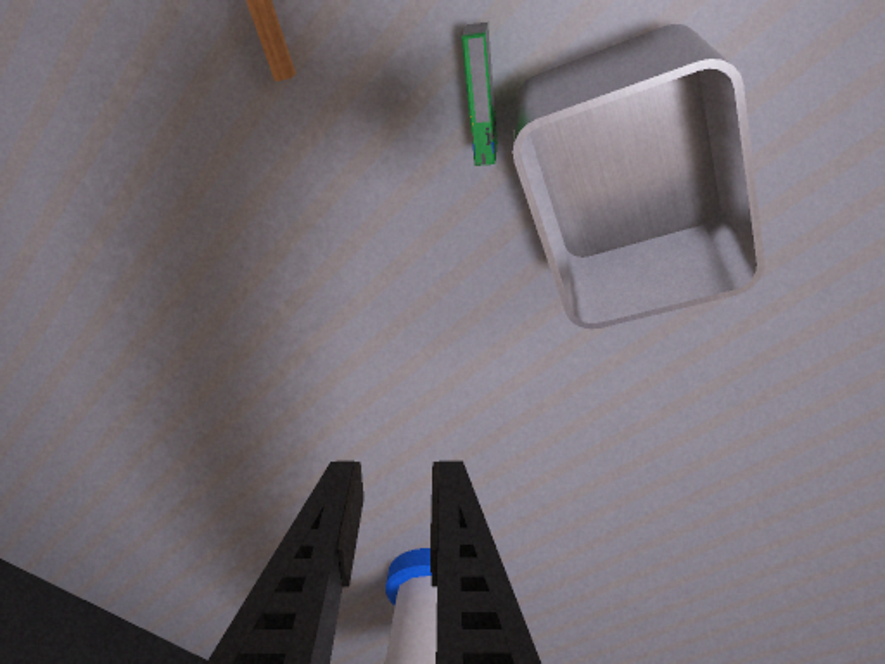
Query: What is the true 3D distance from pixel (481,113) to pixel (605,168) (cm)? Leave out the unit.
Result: 7.7
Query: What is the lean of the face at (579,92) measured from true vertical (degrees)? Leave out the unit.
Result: 0
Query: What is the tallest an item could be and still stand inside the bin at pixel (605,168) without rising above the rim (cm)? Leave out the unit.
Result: 6.5
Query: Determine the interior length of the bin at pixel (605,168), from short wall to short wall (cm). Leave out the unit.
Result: 9.9
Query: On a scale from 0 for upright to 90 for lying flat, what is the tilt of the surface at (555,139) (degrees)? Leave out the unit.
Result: 90
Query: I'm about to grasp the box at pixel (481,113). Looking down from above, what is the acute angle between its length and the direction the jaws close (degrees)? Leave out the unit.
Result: 83
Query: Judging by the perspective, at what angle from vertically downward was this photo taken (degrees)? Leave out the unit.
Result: 37
